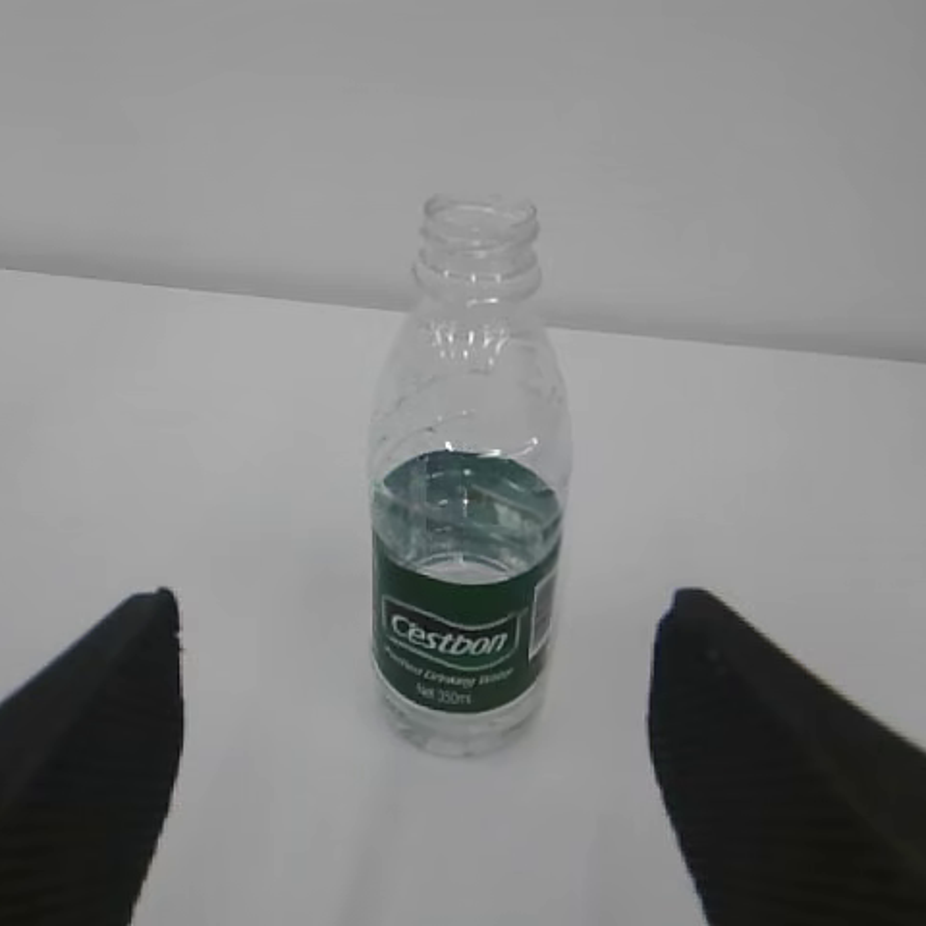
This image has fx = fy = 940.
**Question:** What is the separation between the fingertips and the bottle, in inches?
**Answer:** 5.3 inches

